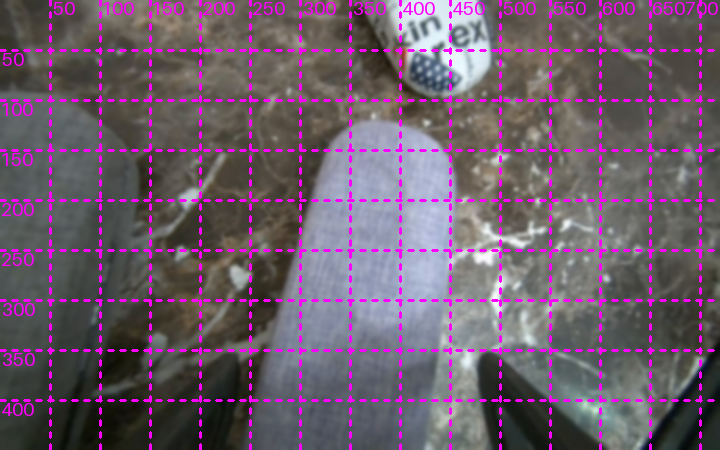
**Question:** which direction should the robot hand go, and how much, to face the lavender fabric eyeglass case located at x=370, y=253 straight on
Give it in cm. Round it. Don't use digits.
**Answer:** Right: zero centimetres, up: four centimetres.

